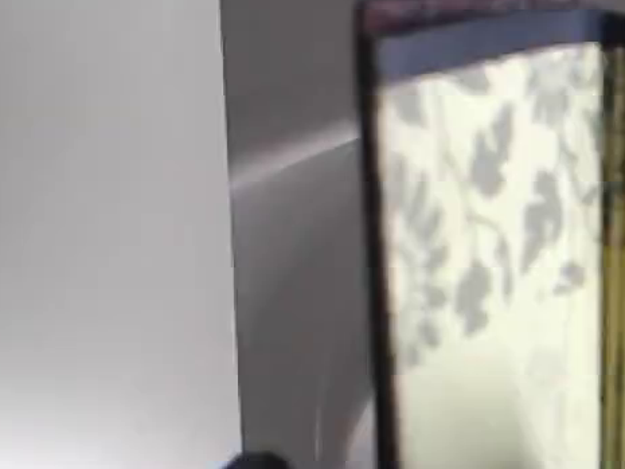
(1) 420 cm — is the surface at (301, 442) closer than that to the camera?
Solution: Yes.
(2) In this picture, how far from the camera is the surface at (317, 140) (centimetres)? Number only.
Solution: 140.8
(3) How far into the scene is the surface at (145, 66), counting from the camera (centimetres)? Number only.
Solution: 36.2
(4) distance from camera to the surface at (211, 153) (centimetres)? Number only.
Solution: 44.7
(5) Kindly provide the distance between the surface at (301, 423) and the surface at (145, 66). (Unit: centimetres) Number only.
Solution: 153.1
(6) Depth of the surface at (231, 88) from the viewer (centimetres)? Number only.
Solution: 135.3
